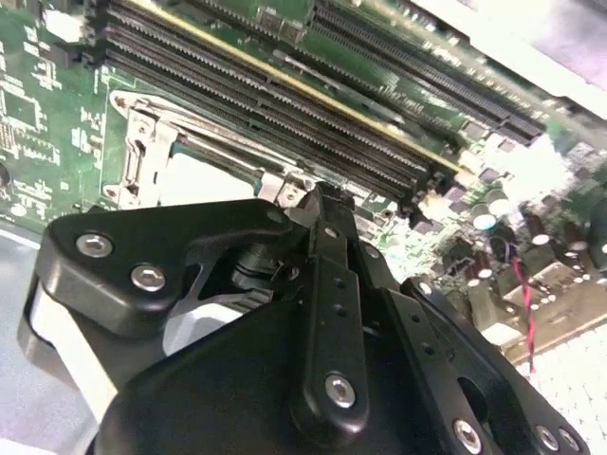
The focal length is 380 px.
what depth is the point at (355, 345) at
Answer in m. Just the number.
Answer:
0.073
Which has the larger distance to the camera, the point at (511, 113) or the point at (166, 254)?
Answer:
point at (511, 113)
I'd like the distance from the camera to the point at (260, 352). Answer in m. Just the number.
Answer:
0.071
